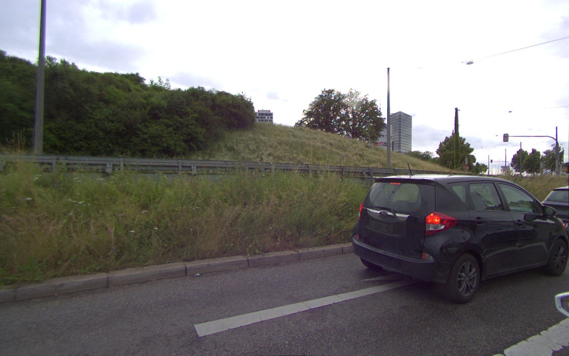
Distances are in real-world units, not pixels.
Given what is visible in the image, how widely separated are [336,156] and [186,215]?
25476mm

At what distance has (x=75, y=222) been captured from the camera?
15.5 ft

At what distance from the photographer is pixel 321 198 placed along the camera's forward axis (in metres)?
7.22

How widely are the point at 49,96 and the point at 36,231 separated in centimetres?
1826

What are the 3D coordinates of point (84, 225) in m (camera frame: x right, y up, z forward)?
(-3.35, -0.73, 4.82)

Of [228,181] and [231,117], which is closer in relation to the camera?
[228,181]

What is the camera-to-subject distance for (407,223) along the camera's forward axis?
3.73 m

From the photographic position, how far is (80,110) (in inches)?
771

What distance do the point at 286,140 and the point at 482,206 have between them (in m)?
27.6

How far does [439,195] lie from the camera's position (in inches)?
144

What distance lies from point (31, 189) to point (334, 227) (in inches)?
229

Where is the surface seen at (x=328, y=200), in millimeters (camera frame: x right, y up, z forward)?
(1036, -476, 7280)

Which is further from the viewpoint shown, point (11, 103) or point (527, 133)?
point (527, 133)

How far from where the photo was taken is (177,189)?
20.1 ft

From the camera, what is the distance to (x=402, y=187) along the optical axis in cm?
391

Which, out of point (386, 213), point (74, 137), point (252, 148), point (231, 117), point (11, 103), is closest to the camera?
point (386, 213)

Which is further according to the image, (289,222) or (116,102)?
(116,102)

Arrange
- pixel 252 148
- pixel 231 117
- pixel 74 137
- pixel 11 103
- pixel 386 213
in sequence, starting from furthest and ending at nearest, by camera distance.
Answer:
pixel 231 117 > pixel 252 148 > pixel 74 137 > pixel 11 103 > pixel 386 213

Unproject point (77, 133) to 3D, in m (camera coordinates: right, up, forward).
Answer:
(-13.48, 2.89, 18.78)

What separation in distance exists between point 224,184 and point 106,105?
18.4 metres

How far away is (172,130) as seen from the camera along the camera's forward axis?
22707 mm

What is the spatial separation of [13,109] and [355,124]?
4637 cm

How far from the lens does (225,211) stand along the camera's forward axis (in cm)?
592
